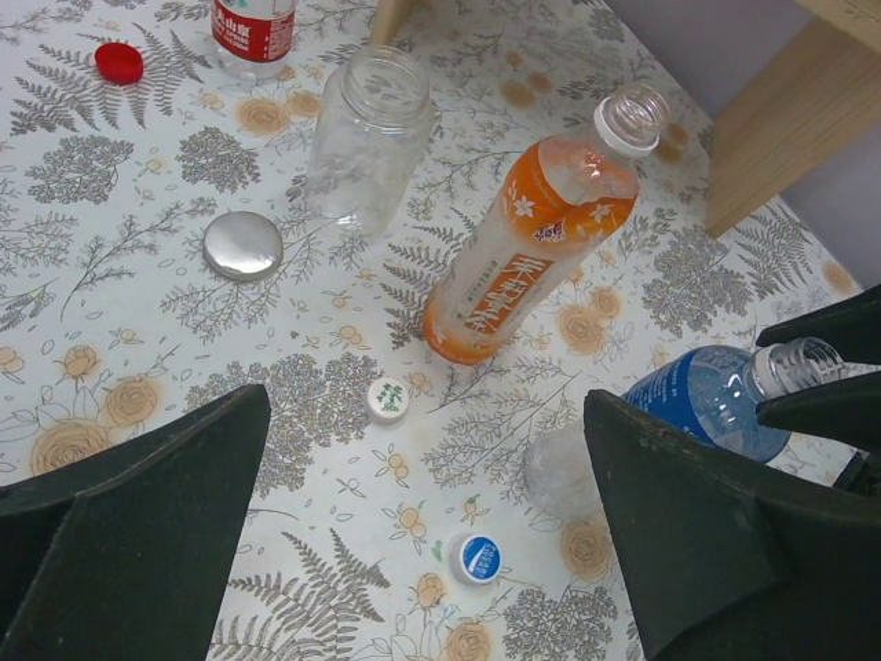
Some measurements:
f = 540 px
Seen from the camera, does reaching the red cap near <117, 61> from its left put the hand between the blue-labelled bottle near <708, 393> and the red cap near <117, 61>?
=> no
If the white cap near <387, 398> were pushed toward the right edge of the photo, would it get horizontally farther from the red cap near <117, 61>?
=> yes
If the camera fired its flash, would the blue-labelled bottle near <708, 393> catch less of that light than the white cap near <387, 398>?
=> no
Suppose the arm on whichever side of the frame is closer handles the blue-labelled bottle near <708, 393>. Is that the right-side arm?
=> yes
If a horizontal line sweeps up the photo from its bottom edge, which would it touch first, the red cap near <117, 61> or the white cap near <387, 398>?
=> the white cap
